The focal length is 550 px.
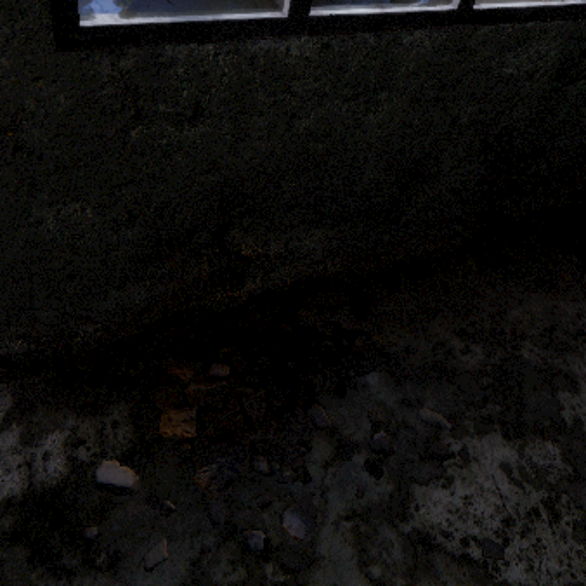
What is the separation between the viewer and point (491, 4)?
3.84m

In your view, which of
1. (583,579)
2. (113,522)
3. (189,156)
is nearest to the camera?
(189,156)

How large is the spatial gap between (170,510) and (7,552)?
1021 mm

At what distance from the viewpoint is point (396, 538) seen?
4.02 m

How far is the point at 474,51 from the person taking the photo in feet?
13.0

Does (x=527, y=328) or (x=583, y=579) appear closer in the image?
(x=583, y=579)

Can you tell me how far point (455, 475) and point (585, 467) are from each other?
3.77 ft

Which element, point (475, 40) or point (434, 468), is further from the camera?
point (434, 468)

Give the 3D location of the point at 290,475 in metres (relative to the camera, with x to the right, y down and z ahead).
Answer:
(-0.03, 1.33, 4.17)

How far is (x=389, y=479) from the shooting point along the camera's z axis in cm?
430

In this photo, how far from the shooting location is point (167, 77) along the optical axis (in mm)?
3003

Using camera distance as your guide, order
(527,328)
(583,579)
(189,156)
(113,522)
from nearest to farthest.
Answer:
(189,156), (113,522), (583,579), (527,328)

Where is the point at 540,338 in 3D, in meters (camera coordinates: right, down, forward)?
(2.41, 0.43, 5.56)

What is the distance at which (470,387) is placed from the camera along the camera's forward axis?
5.02 meters

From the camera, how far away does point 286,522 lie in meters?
3.91

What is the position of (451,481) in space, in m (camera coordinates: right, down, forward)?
(1.21, 1.42, 4.39)

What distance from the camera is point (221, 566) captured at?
3.69 m

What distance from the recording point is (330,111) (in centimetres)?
375

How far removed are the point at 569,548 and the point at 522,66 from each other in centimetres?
363

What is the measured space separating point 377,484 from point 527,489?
3.96ft

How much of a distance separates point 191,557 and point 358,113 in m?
3.20

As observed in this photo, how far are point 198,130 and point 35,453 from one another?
8.34ft

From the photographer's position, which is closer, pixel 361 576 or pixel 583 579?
pixel 361 576
